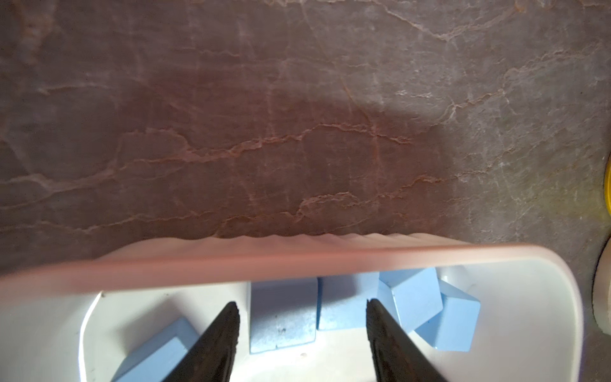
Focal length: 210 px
how far left-right is the blue brick located at (x=283, y=301) relative to the hand -> 0.01 m left
how far left-right is the blue cube located at (x=448, y=330) relative to the hand -> 0.08 m right
Please tell me the depth of the blue cube located at (x=448, y=330) as seen from the camera. -> 0.12 m
